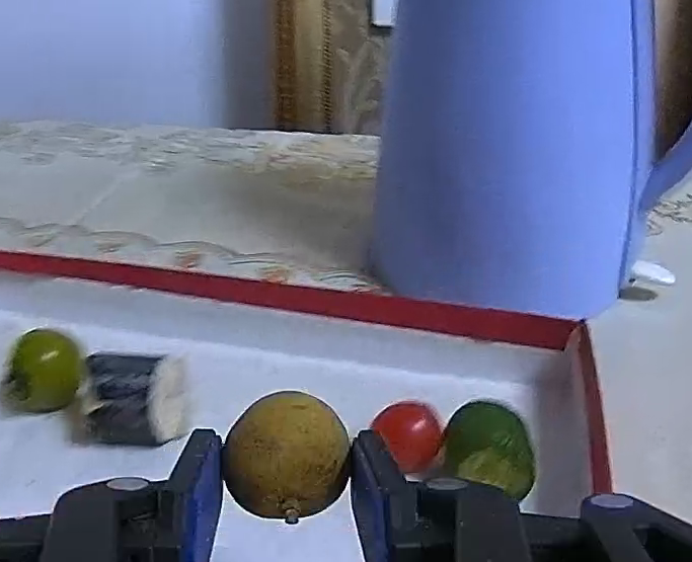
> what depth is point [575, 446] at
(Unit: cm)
27.4cm
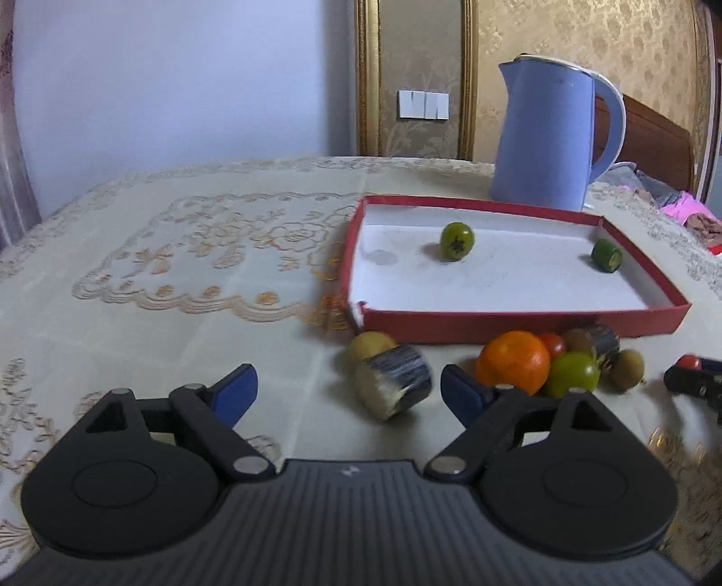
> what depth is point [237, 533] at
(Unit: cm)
4.2cm
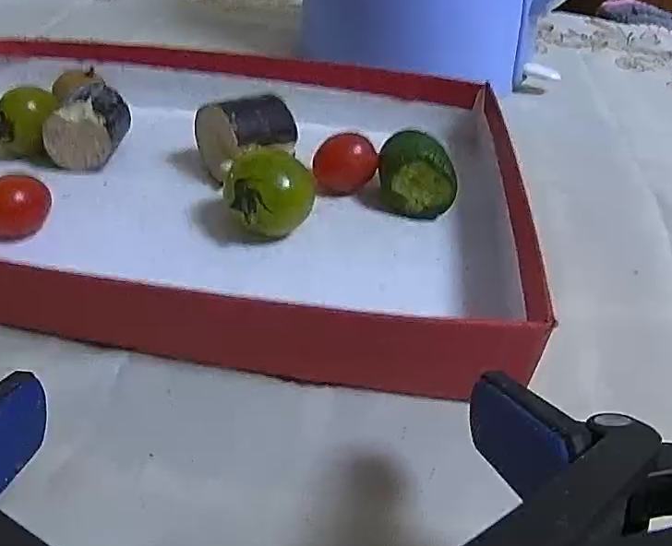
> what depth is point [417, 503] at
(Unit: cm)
17.6cm
